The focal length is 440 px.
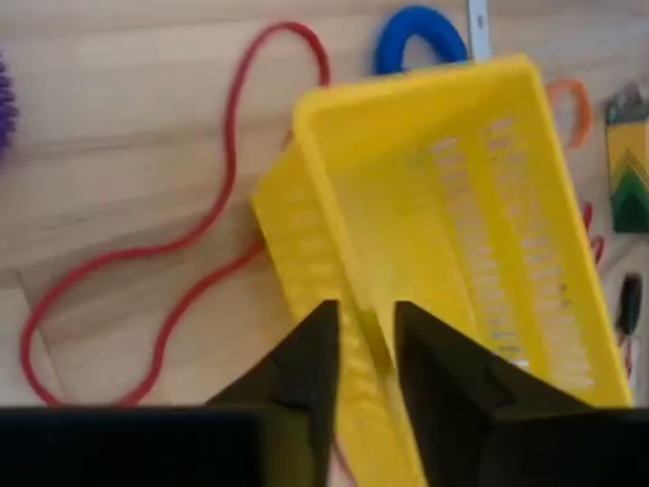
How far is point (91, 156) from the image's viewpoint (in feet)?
0.403

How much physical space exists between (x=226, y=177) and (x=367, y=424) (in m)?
0.090

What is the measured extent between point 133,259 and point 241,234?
37 millimetres

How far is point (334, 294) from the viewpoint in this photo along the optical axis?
0.118m

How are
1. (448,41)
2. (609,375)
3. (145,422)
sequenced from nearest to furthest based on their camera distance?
(145,422)
(609,375)
(448,41)

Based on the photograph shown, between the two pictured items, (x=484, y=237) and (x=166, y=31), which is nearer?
(x=166, y=31)

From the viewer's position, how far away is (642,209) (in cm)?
35.3

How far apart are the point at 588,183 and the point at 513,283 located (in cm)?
21.6

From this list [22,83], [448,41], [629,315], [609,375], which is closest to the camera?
[22,83]

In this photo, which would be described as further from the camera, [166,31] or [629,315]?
[629,315]

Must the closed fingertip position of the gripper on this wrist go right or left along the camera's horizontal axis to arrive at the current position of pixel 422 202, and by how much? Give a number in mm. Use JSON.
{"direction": "right", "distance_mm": 31}

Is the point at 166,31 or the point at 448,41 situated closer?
the point at 166,31

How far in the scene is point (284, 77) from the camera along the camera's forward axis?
16.0cm

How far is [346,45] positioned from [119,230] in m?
0.114

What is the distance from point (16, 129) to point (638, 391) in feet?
1.918

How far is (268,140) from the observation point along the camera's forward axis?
0.158m

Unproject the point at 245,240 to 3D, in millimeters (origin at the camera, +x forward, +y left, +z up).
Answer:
(155, 28, 1)

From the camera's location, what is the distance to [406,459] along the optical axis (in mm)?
110

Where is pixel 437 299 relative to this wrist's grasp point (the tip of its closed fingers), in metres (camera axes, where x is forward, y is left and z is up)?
(0.082, -0.038, -0.005)

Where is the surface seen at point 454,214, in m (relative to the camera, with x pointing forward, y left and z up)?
(0.186, -0.056, 0.012)

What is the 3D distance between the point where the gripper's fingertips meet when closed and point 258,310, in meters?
0.063

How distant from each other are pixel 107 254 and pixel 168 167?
0.032 metres

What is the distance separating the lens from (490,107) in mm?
156

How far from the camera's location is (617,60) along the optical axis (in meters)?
0.354

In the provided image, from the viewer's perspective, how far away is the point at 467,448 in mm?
63

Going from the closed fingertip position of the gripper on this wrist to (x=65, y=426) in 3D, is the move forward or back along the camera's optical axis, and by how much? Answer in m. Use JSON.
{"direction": "back", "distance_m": 0.074}

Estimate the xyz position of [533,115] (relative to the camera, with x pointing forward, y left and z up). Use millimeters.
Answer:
(148, -71, 43)
